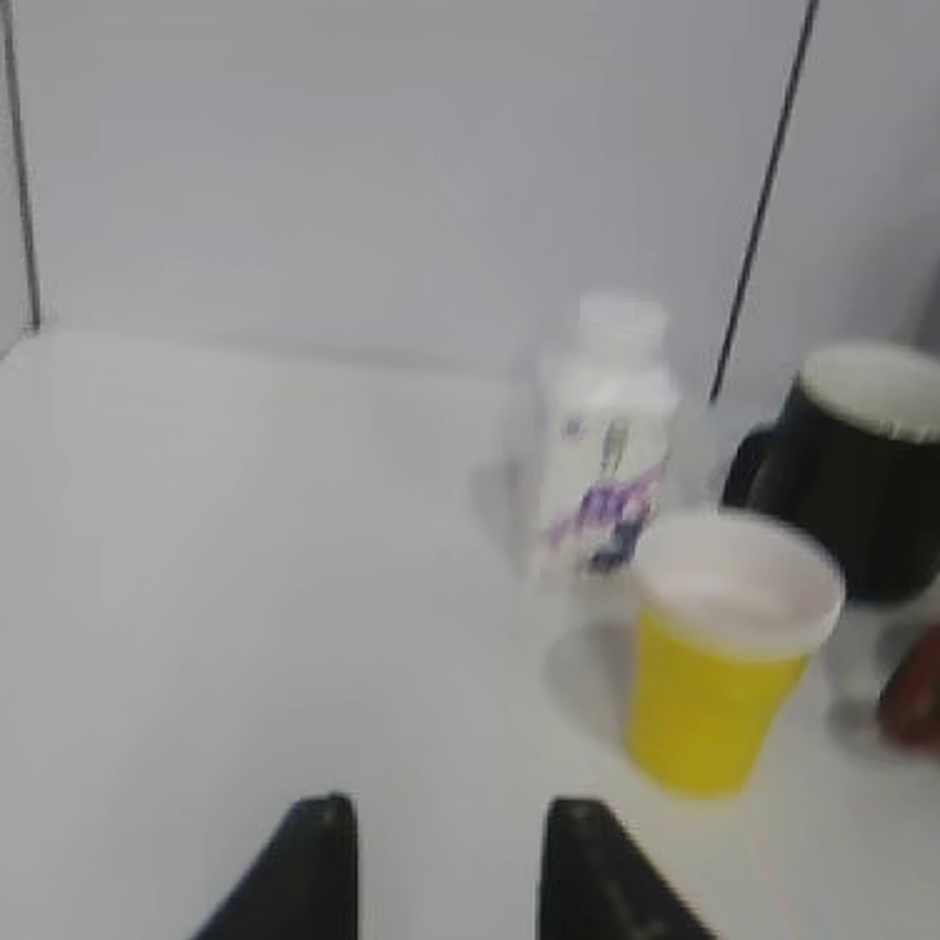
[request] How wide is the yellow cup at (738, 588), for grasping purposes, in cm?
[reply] 5.9 centimeters.
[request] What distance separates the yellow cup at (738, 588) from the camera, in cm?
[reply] 45.8 centimeters.
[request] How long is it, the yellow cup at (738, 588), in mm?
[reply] 103 millimeters.
